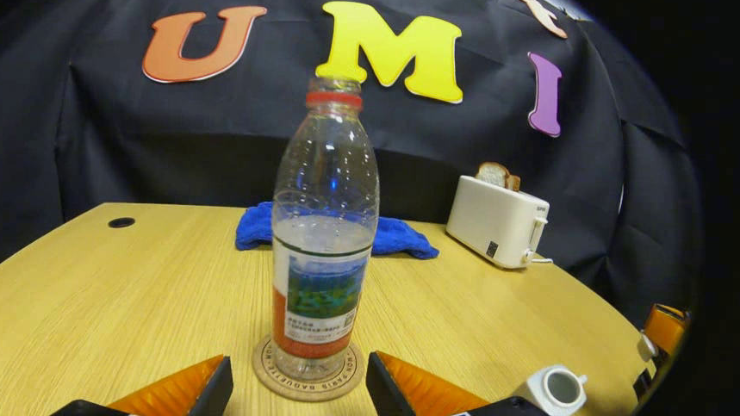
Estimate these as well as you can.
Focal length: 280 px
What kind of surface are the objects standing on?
They are standing on a light wooden tabletop.
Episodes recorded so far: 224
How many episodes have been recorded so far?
224 episodes
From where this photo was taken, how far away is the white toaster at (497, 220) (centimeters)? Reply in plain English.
44.1 centimetres or so.
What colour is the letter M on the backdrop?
Yellow
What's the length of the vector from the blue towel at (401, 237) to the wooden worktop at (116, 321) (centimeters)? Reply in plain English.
They're about 39.1 centimetres apart.
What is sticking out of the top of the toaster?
Slices of bread
